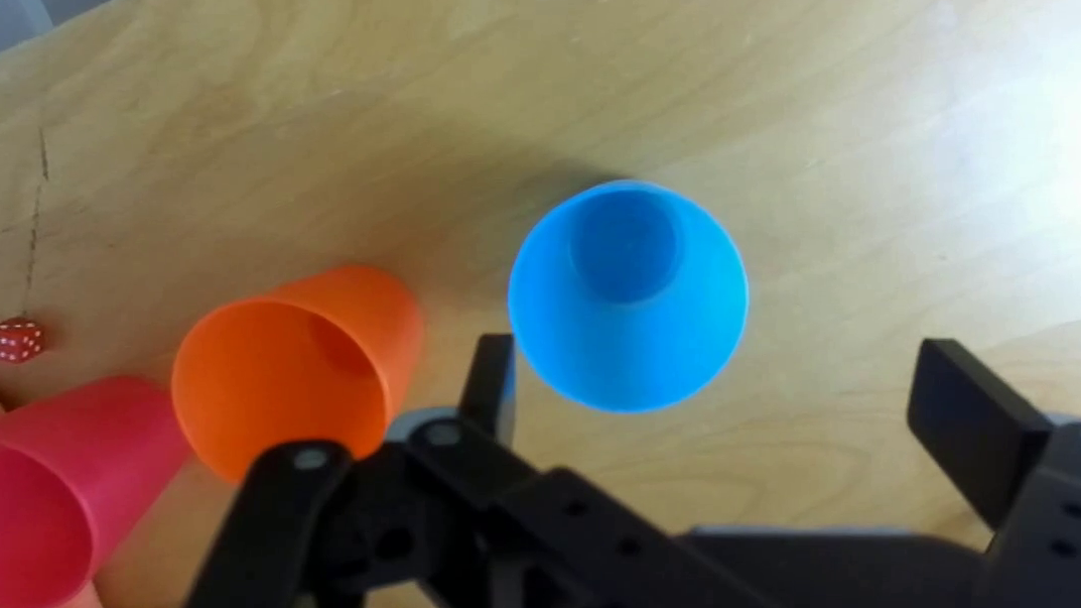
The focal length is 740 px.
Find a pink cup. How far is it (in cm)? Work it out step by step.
Position in the image: (115, 463)
Endpoints: (18, 410), (85, 585)
Apparent size = √((85 - 18)² + (585 - 410)²) = 187 px
Actual size ≈ 7.3 cm
Depth = focal length · actual size / apparent size = 740 · 7.3 / 187 = 28.9 cm
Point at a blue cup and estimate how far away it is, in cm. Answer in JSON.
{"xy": [629, 342], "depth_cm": 28.5}
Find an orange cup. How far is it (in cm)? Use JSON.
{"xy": [276, 382], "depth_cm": 29.7}
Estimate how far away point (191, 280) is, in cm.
33.6
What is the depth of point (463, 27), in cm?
29.5
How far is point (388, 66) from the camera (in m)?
0.302
